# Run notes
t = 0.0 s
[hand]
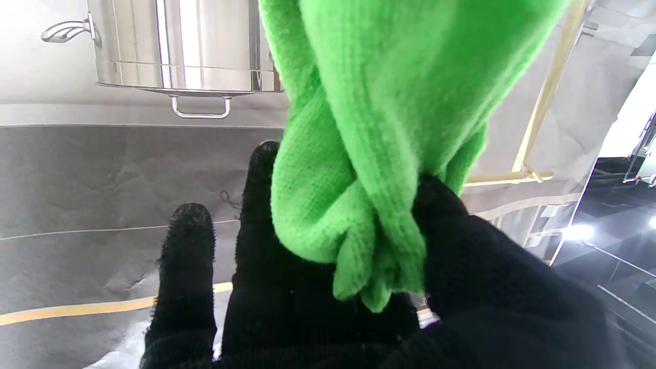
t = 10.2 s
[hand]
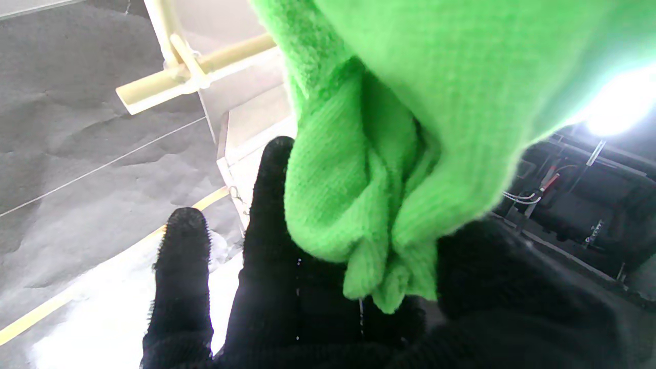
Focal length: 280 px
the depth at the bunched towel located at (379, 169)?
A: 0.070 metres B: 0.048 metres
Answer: A
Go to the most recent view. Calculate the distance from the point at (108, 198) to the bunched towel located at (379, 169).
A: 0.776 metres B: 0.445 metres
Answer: B
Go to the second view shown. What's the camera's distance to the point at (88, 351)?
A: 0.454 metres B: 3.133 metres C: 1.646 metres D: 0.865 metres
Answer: A
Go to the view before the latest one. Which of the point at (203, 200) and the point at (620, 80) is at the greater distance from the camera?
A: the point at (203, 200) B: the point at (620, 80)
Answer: B
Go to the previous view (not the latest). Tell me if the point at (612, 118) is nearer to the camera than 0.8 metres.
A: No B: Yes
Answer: A
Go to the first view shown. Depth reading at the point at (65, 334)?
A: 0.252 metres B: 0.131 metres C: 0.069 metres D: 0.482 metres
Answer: D
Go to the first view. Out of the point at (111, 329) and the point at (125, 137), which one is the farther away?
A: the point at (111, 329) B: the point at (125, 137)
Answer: A
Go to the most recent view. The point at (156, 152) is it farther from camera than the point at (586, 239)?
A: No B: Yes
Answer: A
